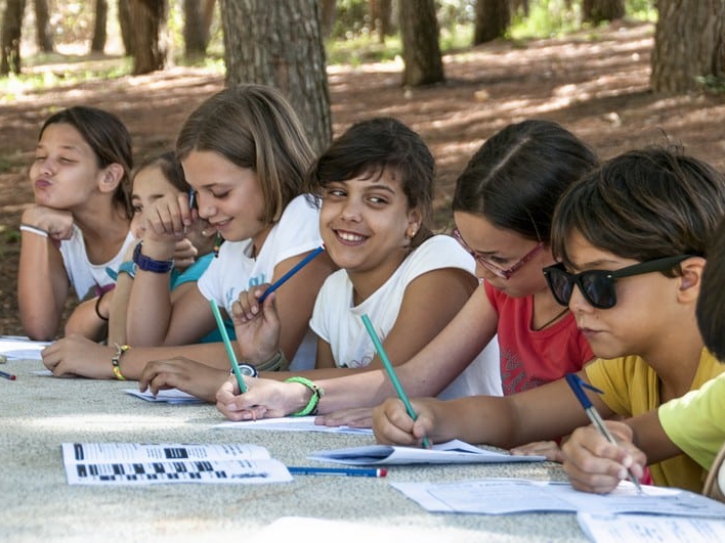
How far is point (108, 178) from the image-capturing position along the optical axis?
4.81 m

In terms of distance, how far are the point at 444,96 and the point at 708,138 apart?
375 cm

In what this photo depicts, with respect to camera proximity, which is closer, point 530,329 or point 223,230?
point 530,329

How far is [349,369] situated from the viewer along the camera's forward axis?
3.13 metres

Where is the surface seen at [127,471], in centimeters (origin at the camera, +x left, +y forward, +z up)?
(41, 205, -35)

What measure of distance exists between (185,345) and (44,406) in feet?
3.57

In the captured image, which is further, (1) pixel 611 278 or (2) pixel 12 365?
(2) pixel 12 365

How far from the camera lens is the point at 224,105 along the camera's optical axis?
3795 mm

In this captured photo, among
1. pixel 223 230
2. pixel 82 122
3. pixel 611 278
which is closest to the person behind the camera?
pixel 611 278

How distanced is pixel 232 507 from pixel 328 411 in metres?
1.08

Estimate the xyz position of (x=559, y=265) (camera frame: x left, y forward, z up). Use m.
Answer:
(-0.41, 2.47, 0.01)

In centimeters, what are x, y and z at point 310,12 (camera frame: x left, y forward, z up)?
(24, 548, 119)

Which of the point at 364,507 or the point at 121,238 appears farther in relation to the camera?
the point at 121,238

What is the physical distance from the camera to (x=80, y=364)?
3657 millimetres

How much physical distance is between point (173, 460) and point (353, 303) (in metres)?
1.38

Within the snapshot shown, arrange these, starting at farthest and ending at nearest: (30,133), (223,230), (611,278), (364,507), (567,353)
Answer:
1. (30,133)
2. (223,230)
3. (567,353)
4. (611,278)
5. (364,507)

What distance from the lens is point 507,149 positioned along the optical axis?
2.93 m

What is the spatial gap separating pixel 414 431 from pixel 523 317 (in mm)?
754

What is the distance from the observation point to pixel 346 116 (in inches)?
404

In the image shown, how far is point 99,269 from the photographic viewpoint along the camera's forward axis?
486 centimetres

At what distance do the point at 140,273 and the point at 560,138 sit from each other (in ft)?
5.47

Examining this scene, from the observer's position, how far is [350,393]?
2914 millimetres

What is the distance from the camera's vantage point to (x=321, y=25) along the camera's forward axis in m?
5.70
